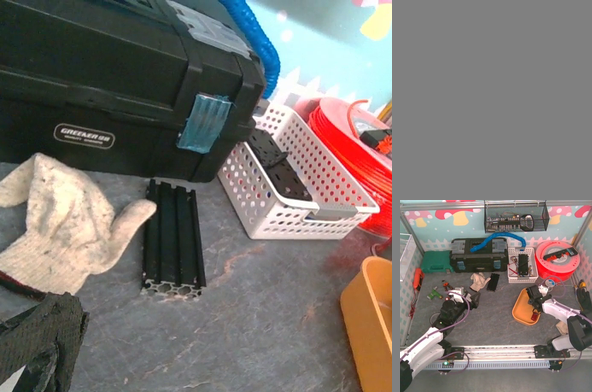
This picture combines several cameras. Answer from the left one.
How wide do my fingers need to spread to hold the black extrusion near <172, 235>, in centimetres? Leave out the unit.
6.4

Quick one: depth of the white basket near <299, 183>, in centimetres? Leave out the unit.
57.7

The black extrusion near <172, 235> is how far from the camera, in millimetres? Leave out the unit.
362

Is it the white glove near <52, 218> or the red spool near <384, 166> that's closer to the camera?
white glove

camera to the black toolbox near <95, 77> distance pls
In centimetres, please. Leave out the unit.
32.4

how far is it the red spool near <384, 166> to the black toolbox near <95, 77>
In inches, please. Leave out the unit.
17.9

